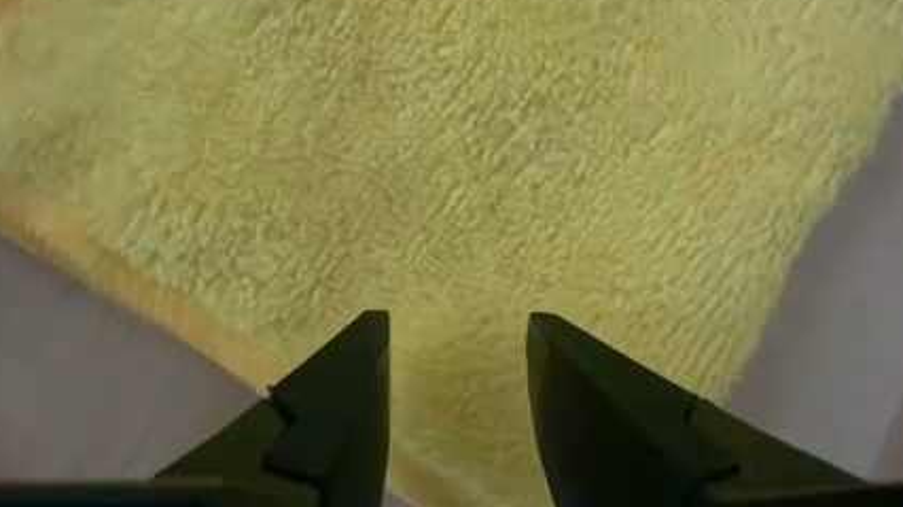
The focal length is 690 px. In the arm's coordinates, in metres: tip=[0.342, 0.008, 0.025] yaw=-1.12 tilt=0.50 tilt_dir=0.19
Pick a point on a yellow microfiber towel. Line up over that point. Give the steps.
Yellow microfiber towel: pixel (465, 79)
Going straight down, the gripper lands at: (439, 336)
Offset right in the picture: about 0.006 m
Offset up in the picture: about 0.048 m
Picture right, in the arm's axes = (cos(yaw), sin(yaw)) = (cos(-1.12), sin(-1.12)) = (0.436, -0.900)
Picture up, in the arm's axes = (-sin(yaw), cos(yaw)) = (0.900, 0.436)
Move = offset right * picture right + offset up * picture up = 0.006 * (0.436, -0.900) + 0.048 * (0.900, 0.436) = (0.046, 0.016) m
Goal = tip + move = (0.342, 0.008) + (0.046, 0.016) = (0.388, 0.024) m
Distance to move = sqrt(0.046^2 + 0.016^2) = 0.049 m
Lined up before the move (within 0.02 m)? 0.049 >= 0.02, so no
